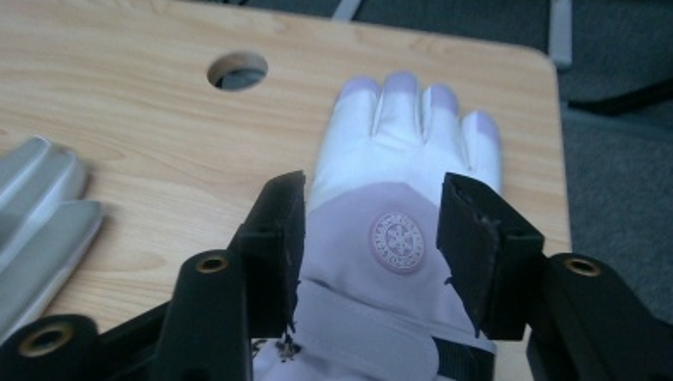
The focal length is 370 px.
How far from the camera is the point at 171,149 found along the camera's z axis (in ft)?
0.844

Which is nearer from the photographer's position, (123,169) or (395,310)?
(395,310)

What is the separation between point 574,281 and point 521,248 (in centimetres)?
1.1

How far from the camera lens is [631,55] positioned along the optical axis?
4.021 ft

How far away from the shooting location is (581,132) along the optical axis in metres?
1.045

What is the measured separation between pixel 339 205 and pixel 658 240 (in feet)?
3.359

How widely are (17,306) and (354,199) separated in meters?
0.173

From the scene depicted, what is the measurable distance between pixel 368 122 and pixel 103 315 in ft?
0.590

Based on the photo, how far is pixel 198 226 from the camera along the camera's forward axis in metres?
0.224

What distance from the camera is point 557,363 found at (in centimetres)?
6.5

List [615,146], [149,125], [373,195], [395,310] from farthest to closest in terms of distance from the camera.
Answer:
1. [615,146]
2. [149,125]
3. [373,195]
4. [395,310]

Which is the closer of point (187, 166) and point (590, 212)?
point (187, 166)

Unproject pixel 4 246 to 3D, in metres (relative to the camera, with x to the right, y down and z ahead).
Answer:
(-0.175, 0.030, 0.194)

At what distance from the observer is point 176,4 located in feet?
1.175

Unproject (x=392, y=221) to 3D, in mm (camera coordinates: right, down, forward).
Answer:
(27, 15, 179)

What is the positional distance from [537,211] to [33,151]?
31.8 cm

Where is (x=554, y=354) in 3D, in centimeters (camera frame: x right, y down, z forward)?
(3.9, 2.9, 6.7)

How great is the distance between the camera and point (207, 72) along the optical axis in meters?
0.302

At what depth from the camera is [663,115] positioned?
3.528 feet

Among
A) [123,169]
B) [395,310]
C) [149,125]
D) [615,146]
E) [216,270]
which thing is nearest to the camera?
[216,270]

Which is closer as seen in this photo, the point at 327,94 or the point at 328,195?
the point at 328,195

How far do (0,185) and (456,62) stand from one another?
1.068 ft

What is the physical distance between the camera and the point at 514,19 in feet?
4.404
